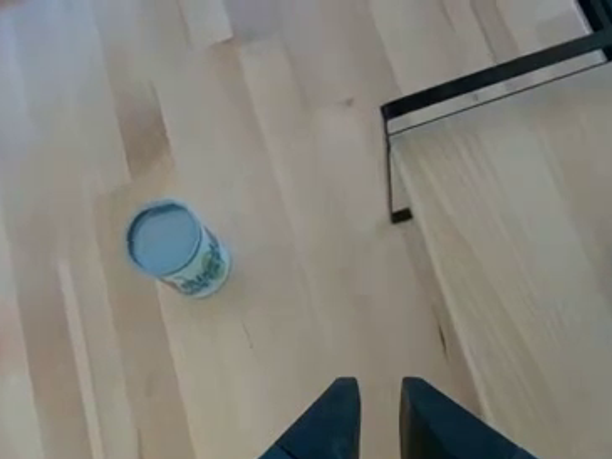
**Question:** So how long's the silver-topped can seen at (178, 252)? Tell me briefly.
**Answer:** About 0.097m, I think.

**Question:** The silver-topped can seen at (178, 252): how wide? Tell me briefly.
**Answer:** It measures about 0.057m.

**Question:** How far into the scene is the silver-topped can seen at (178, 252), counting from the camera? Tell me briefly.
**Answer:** It's roughly 0.441m from the lens.

